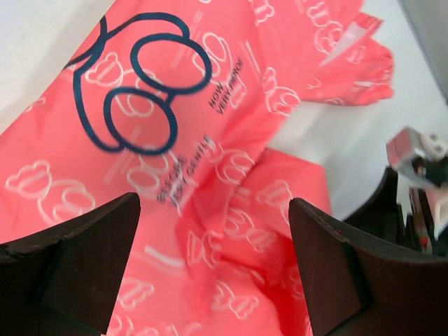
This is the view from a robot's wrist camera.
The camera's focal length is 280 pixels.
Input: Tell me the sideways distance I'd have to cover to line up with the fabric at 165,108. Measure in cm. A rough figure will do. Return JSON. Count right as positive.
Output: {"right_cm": -4}
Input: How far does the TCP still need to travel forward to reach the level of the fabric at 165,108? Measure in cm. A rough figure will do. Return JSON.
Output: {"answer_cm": 10}
